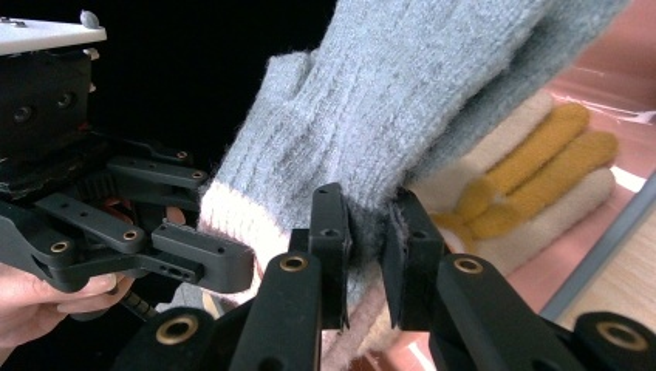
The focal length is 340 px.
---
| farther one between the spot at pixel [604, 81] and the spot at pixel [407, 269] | The spot at pixel [604, 81]. |
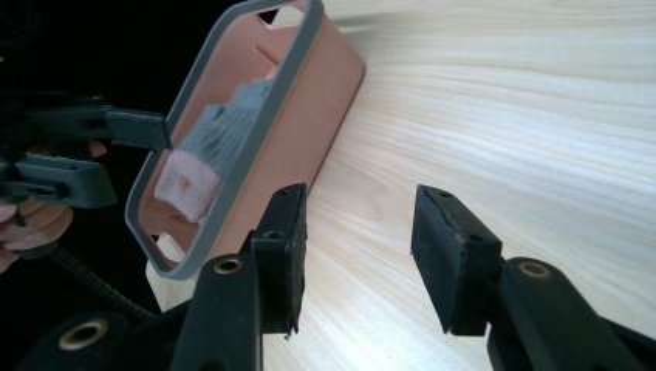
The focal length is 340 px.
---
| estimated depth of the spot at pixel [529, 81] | 218 mm. |
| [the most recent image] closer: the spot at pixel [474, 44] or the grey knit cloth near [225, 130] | The spot at pixel [474, 44]. |
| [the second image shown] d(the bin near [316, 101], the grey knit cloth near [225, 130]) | 102 mm. |
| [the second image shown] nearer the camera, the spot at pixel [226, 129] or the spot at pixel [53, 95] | The spot at pixel [53, 95]. |
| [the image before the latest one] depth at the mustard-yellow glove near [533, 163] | 189 mm. |
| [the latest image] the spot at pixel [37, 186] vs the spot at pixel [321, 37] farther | The spot at pixel [321, 37]. |
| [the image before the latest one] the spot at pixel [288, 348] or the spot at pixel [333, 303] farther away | The spot at pixel [333, 303]. |
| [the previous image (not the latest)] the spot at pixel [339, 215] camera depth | 84 mm. |
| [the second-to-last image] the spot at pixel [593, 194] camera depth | 174 mm. |
